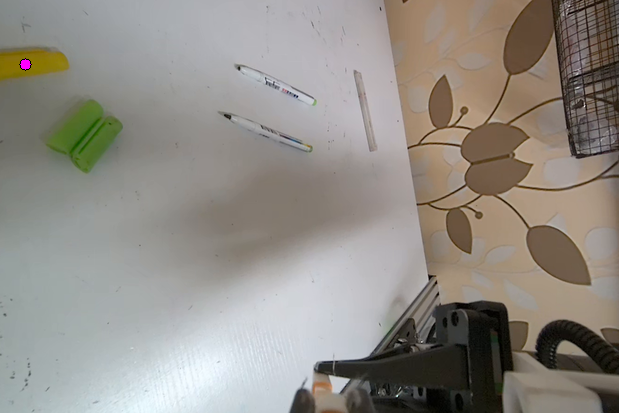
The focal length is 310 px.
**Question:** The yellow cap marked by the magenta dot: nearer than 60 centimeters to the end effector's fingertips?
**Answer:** Yes.

